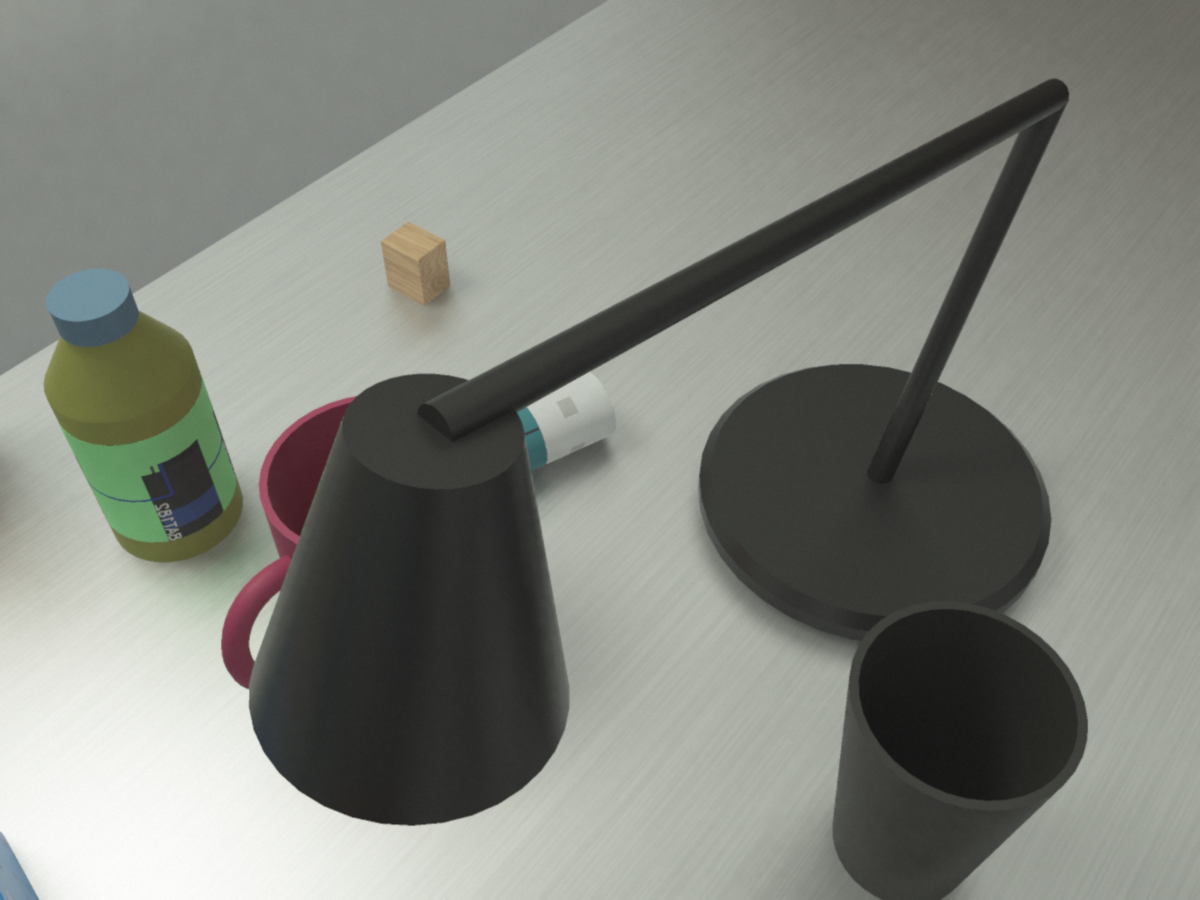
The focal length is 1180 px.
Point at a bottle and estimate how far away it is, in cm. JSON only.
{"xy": [139, 421], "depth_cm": 46.1}
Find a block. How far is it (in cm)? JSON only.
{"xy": [416, 263], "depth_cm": 61.6}
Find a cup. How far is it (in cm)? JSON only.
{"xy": [954, 735], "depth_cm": 42.8}
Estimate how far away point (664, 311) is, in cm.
29.9
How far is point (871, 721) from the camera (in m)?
0.421
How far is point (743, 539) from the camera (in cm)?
51.3
